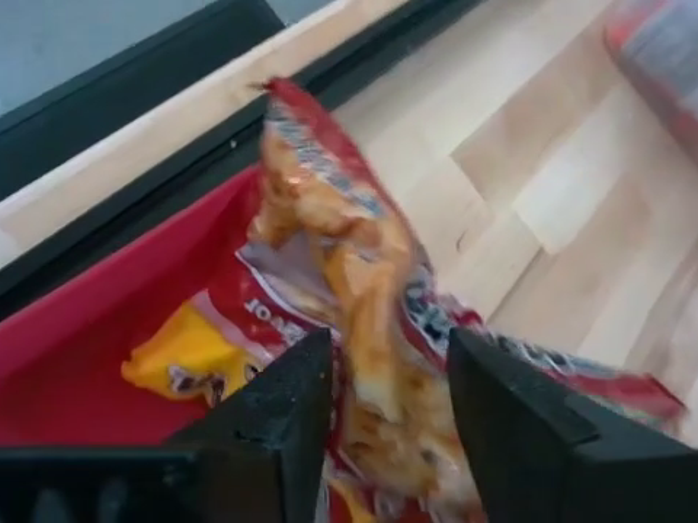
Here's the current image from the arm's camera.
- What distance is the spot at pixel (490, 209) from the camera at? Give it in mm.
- 254 millimeters
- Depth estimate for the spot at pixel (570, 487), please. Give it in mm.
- 58 millimeters
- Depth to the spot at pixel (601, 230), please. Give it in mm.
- 288 millimeters
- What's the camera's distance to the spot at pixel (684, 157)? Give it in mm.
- 337 millimeters
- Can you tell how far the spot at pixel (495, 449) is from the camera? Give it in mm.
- 79 millimeters
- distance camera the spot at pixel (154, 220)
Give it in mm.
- 172 millimeters
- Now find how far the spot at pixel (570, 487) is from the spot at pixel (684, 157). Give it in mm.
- 367 millimeters
